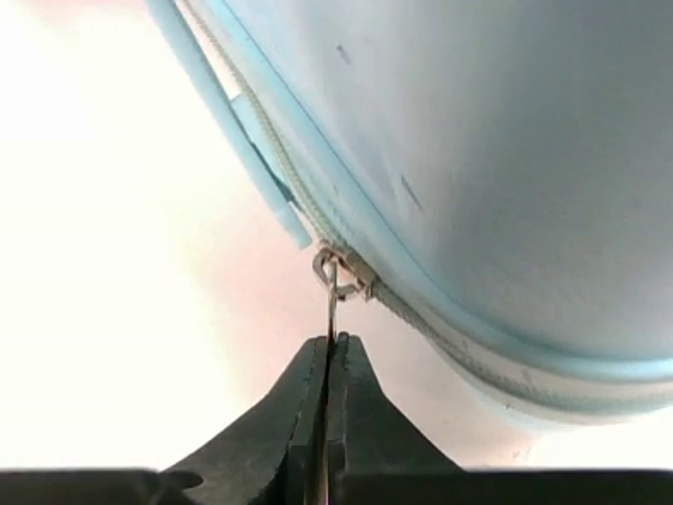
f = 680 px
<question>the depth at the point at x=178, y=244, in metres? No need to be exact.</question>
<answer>0.29 m</answer>
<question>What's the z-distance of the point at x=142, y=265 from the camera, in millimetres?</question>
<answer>289 mm</answer>
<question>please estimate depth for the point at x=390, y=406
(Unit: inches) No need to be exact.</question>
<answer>4 in</answer>
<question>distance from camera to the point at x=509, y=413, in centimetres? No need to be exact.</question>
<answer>24 cm</answer>
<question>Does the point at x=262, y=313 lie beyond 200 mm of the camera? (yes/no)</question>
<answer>yes</answer>
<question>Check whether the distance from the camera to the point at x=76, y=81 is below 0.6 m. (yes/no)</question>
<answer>yes</answer>
